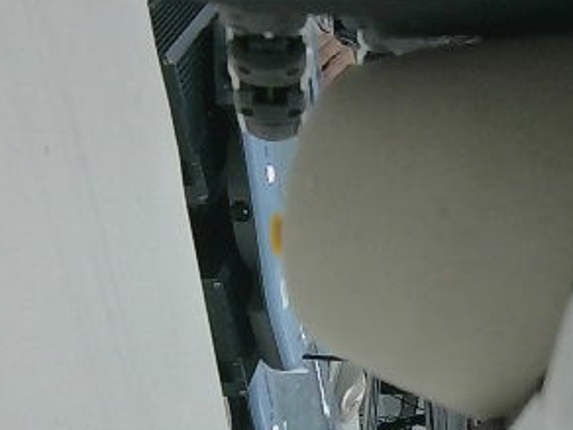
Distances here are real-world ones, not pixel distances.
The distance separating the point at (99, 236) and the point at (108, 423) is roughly 101 mm.
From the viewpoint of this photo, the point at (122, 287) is 523 mm away.
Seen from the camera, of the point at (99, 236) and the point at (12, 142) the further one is the point at (99, 236).
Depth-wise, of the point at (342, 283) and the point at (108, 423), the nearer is the point at (342, 283).
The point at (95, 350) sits 491 mm from the camera.
